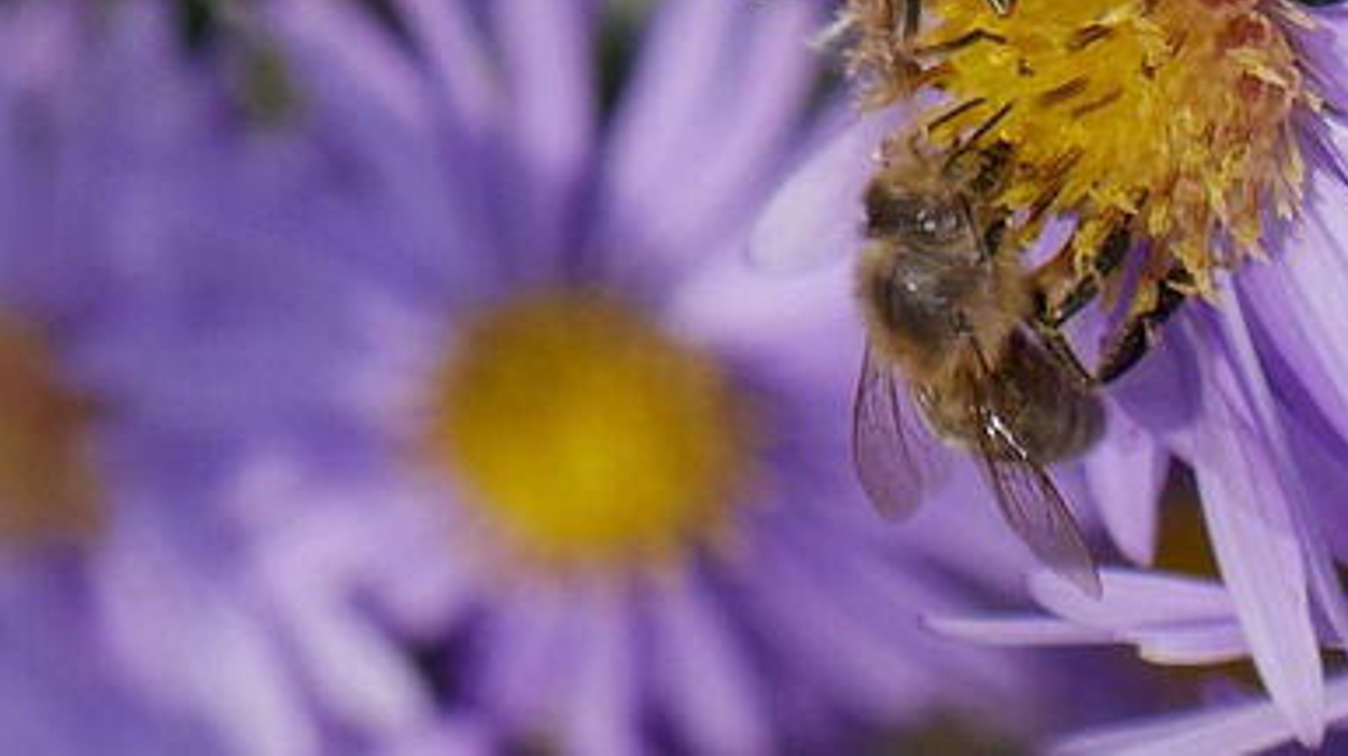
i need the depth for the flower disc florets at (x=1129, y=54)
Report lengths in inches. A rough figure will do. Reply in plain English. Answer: In this image, the depth of the flower disc florets at (x=1129, y=54) is roughly 5 in.
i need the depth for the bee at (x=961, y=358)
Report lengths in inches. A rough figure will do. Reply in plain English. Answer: In this image, the depth of the bee at (x=961, y=358) is roughly 5 in.
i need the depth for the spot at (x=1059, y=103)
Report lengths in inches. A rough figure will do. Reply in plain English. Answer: In this image, the depth of the spot at (x=1059, y=103) is roughly 5 in.
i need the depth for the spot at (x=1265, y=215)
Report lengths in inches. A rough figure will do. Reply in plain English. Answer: In this image, the depth of the spot at (x=1265, y=215) is roughly 5 in.
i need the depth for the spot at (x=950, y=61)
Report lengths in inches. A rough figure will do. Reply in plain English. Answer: In this image, the depth of the spot at (x=950, y=61) is roughly 5 in.
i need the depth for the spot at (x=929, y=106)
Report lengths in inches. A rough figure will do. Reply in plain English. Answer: In this image, the depth of the spot at (x=929, y=106) is roughly 5 in.
